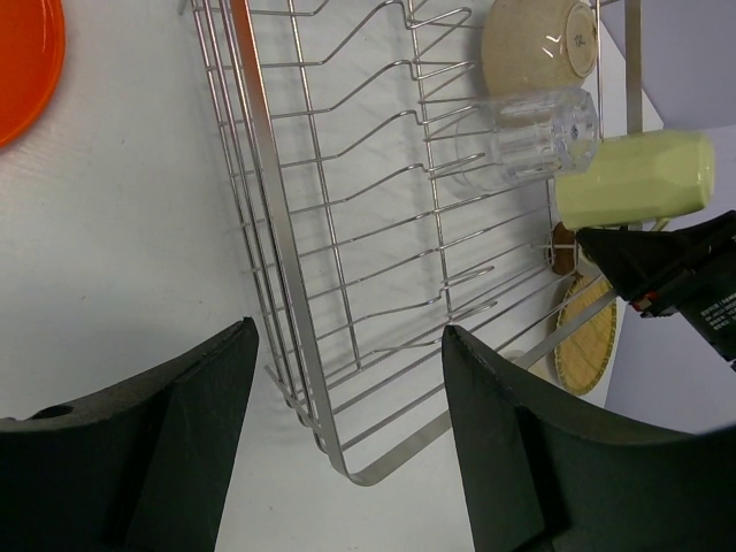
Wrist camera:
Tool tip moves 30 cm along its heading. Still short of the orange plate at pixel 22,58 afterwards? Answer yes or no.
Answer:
no
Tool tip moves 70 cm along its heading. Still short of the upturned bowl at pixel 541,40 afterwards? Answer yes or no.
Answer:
no
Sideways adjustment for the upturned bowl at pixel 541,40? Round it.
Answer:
15 cm to the right
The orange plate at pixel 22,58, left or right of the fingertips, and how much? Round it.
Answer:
16 cm to the left
